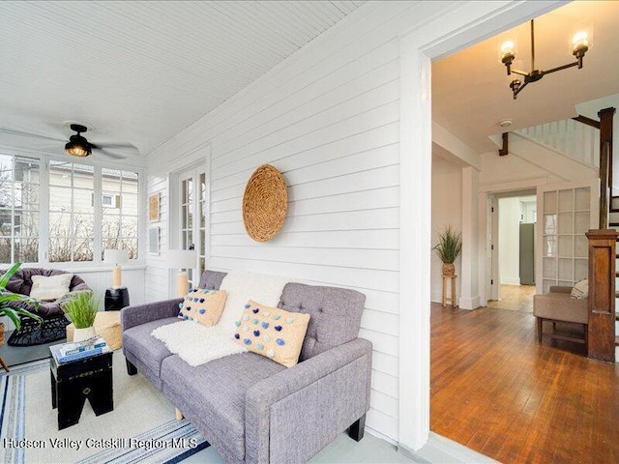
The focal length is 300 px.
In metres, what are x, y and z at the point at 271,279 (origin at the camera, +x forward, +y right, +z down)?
(2.53, -0.32, 0.40)

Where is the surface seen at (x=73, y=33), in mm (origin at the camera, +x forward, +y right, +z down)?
(2295, -1807, -1525)

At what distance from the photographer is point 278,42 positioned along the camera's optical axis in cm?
244

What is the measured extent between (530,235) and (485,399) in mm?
7733

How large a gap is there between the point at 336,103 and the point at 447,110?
7.84 feet

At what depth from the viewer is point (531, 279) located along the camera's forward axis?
8227mm

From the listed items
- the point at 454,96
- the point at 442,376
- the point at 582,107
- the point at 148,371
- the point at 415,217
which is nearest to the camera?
the point at 415,217

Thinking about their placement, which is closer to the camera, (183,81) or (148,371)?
(148,371)

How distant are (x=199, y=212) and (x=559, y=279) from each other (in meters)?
5.83

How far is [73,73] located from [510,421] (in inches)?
183

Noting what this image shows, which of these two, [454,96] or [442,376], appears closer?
[442,376]

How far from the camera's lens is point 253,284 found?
2.59 m

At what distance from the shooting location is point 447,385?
2555 mm

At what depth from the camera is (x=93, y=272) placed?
4816mm

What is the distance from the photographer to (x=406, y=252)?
1767 mm

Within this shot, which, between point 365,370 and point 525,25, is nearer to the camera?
point 365,370

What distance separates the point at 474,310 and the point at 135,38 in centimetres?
596

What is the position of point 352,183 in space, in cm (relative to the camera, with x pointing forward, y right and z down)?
(211, 30, -34)

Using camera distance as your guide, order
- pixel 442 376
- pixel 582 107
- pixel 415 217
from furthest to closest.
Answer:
pixel 582 107
pixel 442 376
pixel 415 217

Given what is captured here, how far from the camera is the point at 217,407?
4.88ft

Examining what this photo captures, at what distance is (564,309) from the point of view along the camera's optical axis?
3.44 metres

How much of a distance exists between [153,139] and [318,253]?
383 centimetres

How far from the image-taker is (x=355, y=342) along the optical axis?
1.85m
